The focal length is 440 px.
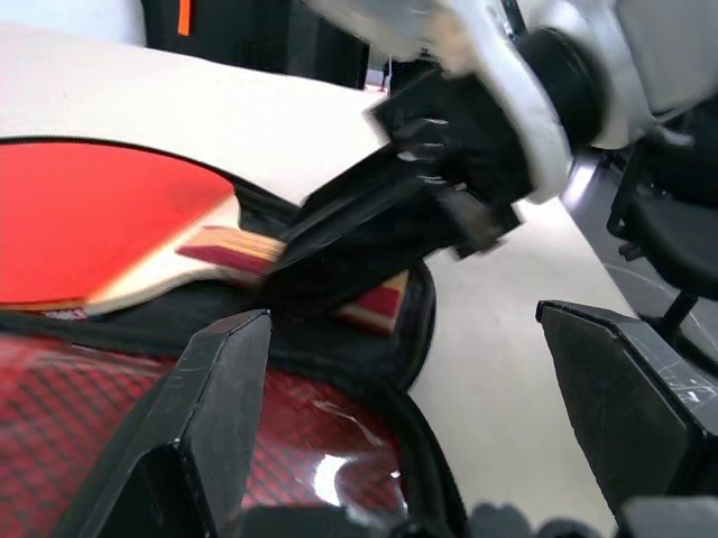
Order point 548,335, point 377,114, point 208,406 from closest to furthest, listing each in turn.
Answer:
point 208,406
point 548,335
point 377,114

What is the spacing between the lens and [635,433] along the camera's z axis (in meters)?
0.07

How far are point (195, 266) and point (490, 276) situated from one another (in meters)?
0.15

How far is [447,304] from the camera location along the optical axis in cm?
21.9

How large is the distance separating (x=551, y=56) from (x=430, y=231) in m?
0.07

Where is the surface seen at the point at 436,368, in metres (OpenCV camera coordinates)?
(0.031, 0.039, 0.181)

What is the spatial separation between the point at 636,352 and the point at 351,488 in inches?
3.27

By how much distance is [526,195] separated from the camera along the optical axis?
0.14 m

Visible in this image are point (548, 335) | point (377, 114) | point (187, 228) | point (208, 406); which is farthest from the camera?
point (187, 228)

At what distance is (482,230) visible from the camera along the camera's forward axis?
13.8cm

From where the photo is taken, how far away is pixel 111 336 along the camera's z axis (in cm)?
14.2

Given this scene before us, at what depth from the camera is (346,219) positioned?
0.14 meters

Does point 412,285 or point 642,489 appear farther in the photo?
point 412,285

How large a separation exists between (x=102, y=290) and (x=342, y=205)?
0.09m

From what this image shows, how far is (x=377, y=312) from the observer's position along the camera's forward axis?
0.18 m

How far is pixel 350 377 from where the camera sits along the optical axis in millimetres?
148

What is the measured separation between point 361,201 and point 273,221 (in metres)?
0.11

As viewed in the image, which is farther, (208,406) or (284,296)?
(284,296)

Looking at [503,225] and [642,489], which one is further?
[503,225]

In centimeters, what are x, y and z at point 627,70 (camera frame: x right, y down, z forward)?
(7.9, -6.1, 13.0)

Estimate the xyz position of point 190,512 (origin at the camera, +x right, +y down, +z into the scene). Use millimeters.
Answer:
(-24, 33, 61)

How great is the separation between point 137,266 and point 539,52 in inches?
6.35

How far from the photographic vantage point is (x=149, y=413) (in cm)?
6.3
